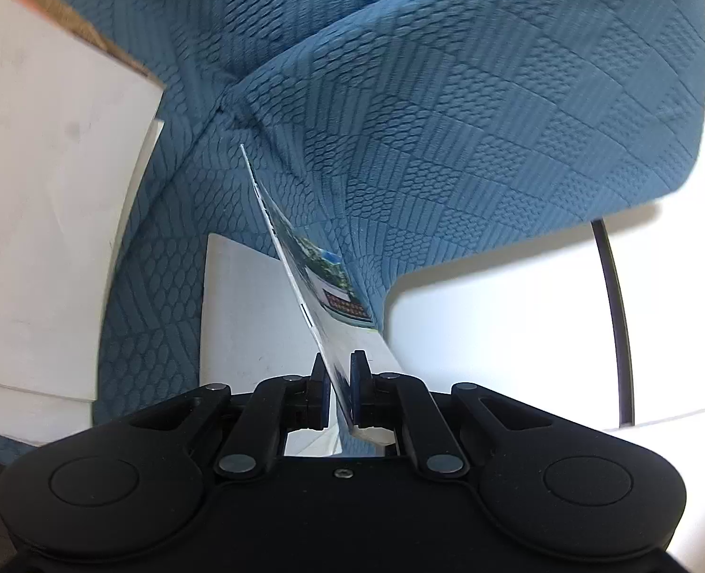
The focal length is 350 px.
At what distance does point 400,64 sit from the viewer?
10.09 inches

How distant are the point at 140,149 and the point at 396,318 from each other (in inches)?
19.84

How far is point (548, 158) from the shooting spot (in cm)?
33.3

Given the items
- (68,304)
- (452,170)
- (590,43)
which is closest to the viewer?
(68,304)

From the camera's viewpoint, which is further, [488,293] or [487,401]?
[488,293]

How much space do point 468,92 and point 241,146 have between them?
0.705ft

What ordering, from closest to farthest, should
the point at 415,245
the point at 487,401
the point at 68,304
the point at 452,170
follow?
the point at 487,401 < the point at 68,304 < the point at 452,170 < the point at 415,245

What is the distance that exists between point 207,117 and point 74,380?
0.245 metres

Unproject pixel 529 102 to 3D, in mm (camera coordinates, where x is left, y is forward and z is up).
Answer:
(-173, 276, 177)

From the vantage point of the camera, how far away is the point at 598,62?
0.718ft

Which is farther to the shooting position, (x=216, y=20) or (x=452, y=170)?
(x=452, y=170)

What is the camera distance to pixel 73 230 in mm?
125

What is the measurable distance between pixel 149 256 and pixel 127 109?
10.0 centimetres

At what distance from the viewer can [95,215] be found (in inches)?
5.39

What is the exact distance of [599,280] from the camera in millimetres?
443

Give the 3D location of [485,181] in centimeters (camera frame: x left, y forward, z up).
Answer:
(-15.4, 37.2, 12.0)

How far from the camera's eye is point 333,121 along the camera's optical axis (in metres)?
0.315

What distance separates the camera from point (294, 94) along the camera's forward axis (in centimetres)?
28.4

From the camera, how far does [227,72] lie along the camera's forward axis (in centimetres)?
27.9

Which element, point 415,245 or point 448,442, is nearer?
point 448,442

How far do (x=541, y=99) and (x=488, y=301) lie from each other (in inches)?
13.21

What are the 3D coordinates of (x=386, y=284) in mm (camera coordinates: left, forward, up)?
(-52, 528, 4)

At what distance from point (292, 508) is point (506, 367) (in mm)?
498
